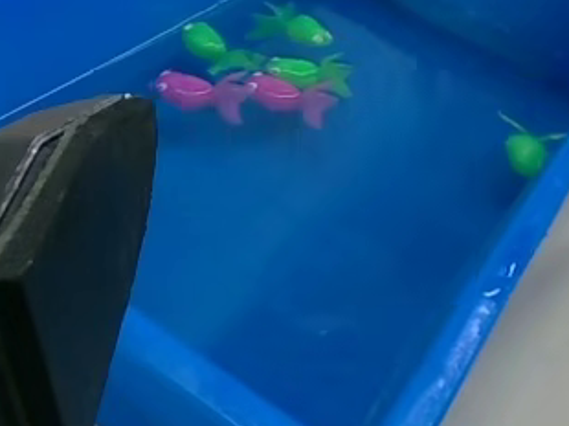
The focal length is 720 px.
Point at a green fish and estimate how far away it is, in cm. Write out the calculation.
Position in the image: (290, 24)
Edge pixels: (255, 19), (321, 26)
Size in the image = sqrt((321 - 255)^2 + (26 - 19)^2) = 66 px
Actual size: about 3.3 cm
Depth = focal length * actual size / size in the image = 720 * 3.3 / 66 = 36.0 cm
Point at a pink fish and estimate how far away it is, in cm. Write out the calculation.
Position in the image: (180, 89)
Edge pixels: (159, 76), (245, 100)
Size in the image = sqrt((245 - 159)^2 + (100 - 76)^2) = 89 px
Actual size: about 3.7 cm
Depth = focal length * actual size / size in the image = 720 * 3.7 / 89 = 29.9 cm
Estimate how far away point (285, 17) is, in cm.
37.2
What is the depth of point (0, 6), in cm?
23.2
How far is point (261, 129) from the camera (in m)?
0.304
